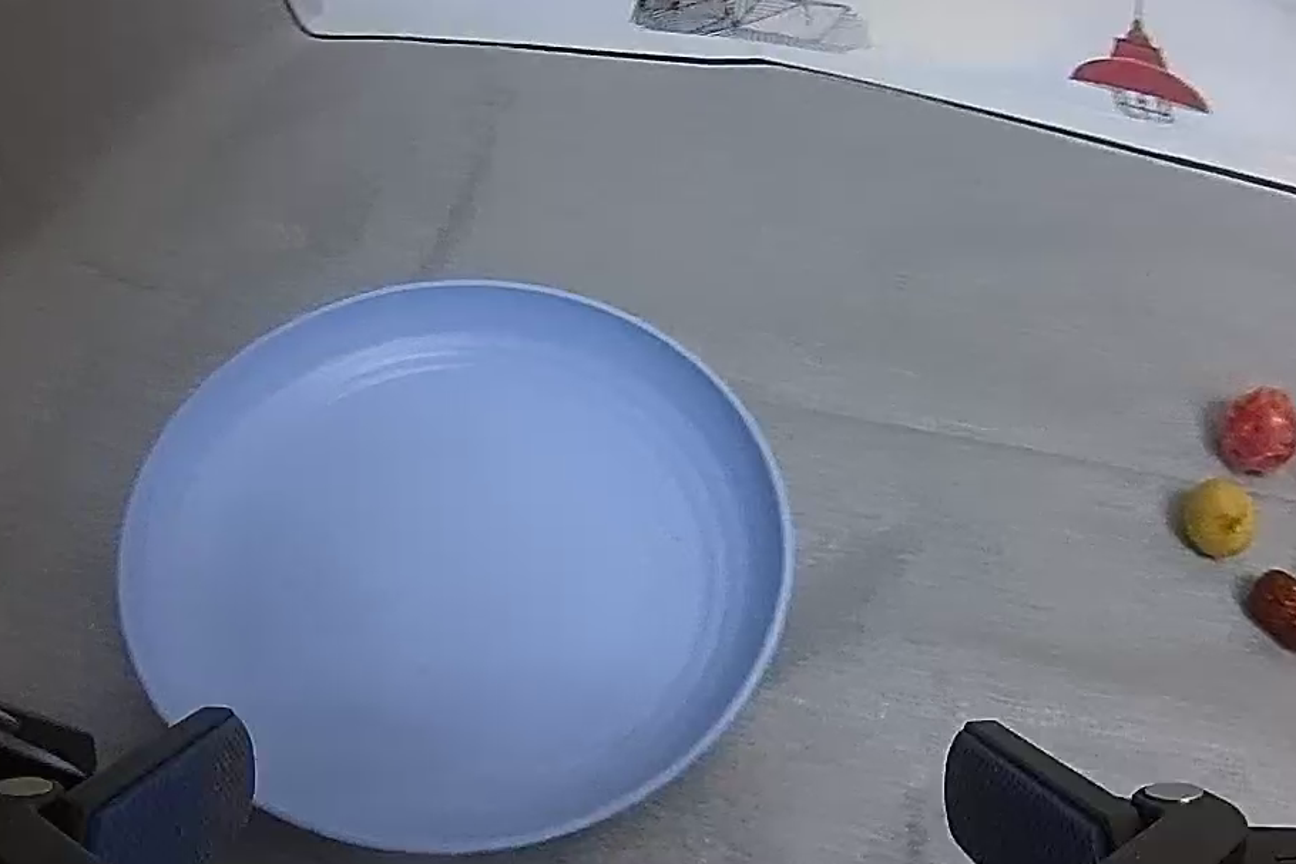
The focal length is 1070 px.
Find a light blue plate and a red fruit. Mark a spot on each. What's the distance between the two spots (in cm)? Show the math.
Light blue plate: pixel (472, 543), depth ≈ 32.8 cm
Red fruit: pixel (1263, 422), depth ≈ 34.2 cm
Offset across the image ≈ 28.9 cm
Depth offset = 34.2 − 32.8 = 1.4 cm
Straight-line distance = √(offset across the image² + depth offset²) = √(28.9² + 1.4²) = 28.9 cm
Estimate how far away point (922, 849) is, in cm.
27.1
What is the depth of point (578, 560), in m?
0.324
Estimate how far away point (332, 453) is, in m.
0.345
